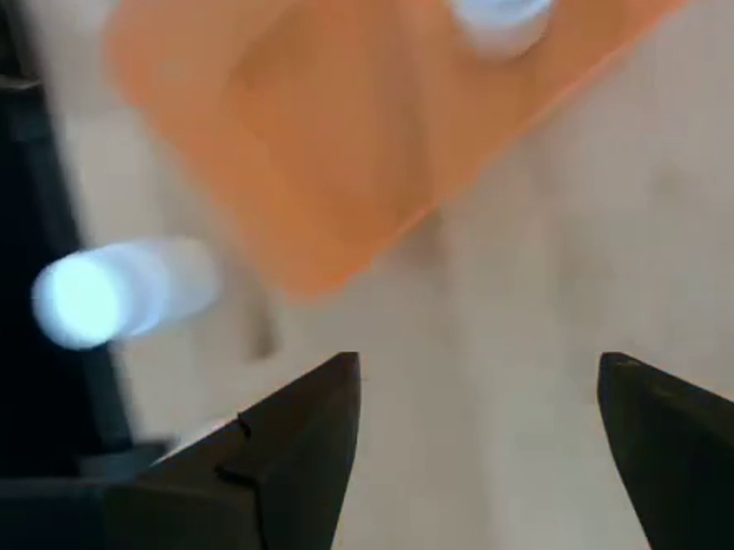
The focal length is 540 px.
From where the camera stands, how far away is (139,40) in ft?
0.690

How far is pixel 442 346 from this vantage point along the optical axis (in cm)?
25.9

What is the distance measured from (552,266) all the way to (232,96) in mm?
172

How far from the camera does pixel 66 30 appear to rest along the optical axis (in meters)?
0.281

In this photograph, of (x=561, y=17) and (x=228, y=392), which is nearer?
(x=561, y=17)

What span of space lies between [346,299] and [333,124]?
84 millimetres

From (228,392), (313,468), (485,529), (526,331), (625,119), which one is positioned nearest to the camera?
(313,468)

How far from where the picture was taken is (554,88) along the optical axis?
22.7 cm

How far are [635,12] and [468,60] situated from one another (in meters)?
0.072

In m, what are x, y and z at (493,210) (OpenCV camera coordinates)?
(0.059, -0.030, 0.242)

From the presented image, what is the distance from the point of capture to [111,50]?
20.7 cm

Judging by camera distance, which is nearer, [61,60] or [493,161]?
[493,161]

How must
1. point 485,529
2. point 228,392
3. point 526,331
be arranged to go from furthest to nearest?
point 228,392 → point 485,529 → point 526,331

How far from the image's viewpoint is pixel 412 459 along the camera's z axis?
0.897 ft

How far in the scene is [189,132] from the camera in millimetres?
213

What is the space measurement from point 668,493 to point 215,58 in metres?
0.236

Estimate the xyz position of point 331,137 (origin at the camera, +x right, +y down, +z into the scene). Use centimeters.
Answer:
(-1.6, -6.4, 25.6)

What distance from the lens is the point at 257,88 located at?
0.261 m

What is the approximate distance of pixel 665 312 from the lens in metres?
0.230

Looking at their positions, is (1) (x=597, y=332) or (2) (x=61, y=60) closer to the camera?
(1) (x=597, y=332)

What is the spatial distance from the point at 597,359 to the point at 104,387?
0.864 feet

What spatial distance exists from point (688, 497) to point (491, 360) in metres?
0.187

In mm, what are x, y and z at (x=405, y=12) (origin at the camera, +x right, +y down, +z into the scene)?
(18, -117, 237)
